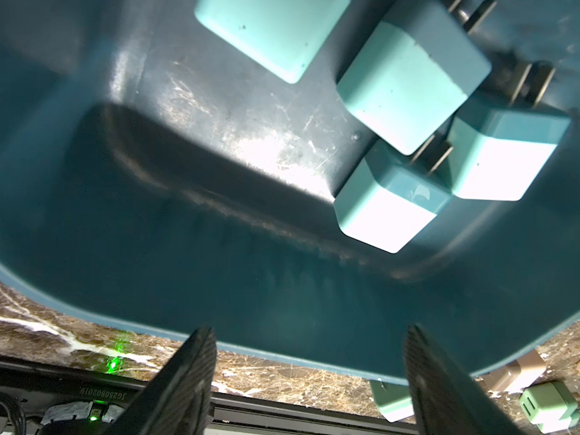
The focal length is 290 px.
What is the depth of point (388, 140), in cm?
12.0
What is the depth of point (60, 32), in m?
0.09
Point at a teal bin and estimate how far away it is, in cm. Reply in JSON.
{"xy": [133, 173], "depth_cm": 13.3}
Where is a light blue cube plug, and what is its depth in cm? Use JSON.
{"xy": [417, 69], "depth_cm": 10.5}
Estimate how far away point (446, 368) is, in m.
0.07
